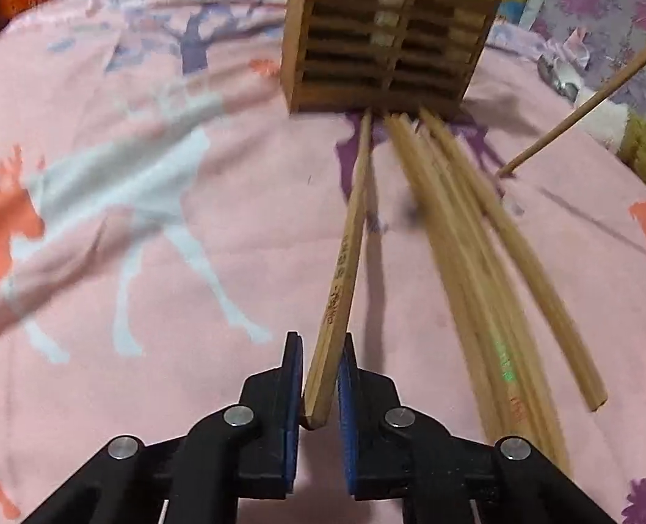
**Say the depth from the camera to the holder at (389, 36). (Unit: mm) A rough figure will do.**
223 millimetres

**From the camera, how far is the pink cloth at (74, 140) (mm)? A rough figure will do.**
194 millimetres

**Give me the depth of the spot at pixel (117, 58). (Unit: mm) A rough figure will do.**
275 millimetres

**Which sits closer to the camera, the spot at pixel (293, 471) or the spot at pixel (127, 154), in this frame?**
The spot at pixel (293, 471)

